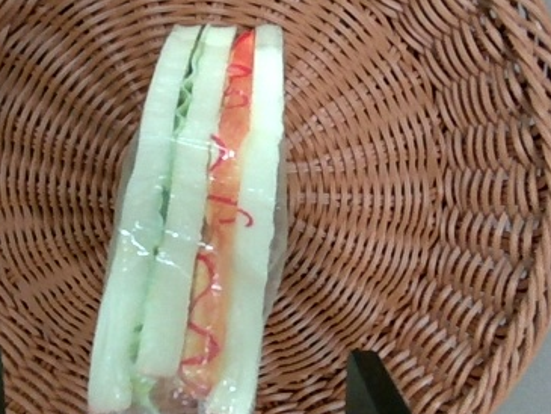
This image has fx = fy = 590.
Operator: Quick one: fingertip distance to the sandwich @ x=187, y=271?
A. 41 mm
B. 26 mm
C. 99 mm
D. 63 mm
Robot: B. 26 mm
